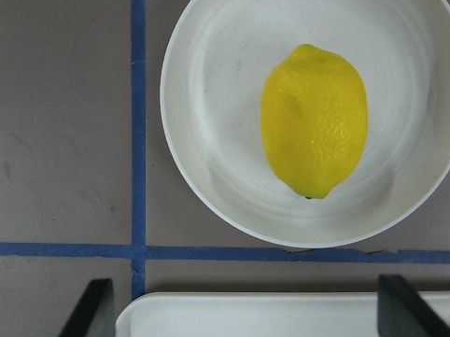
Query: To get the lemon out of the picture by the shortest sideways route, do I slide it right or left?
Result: Right.
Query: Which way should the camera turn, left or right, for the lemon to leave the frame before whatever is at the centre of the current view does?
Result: Left.
